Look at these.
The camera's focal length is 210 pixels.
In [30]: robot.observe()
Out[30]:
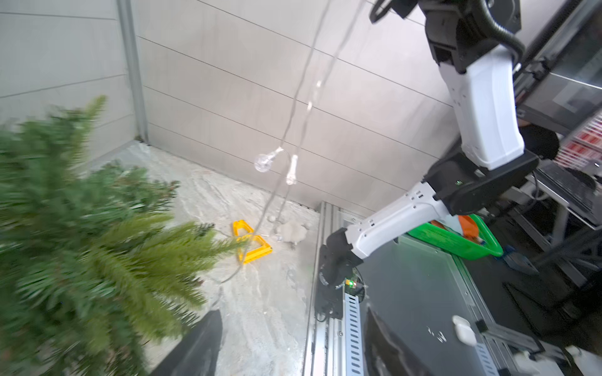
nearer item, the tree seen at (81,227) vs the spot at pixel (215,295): The tree seen at (81,227).
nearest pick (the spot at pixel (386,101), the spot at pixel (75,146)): The spot at pixel (75,146).
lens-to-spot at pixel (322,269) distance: 56.0 centimeters.
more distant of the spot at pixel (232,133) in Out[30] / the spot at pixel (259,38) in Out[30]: The spot at pixel (232,133) in Out[30].
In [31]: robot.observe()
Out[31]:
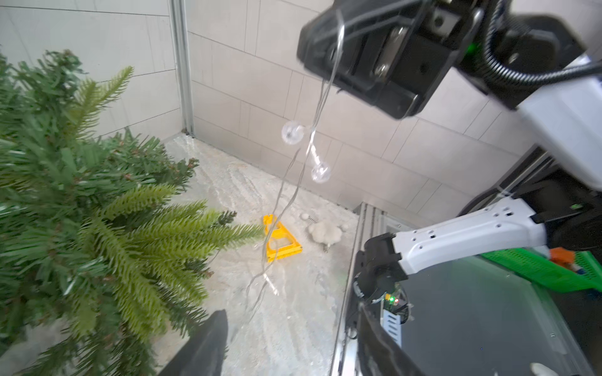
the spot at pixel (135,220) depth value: 17.8 centimeters.
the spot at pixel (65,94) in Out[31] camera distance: 14.3 centimeters.
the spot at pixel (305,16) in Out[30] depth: 52.2 centimeters.
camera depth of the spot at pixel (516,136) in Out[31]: 49.4 centimeters.
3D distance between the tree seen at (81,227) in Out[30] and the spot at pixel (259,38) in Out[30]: 58.2 centimeters.
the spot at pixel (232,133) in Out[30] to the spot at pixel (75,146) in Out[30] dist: 59.6 centimeters.
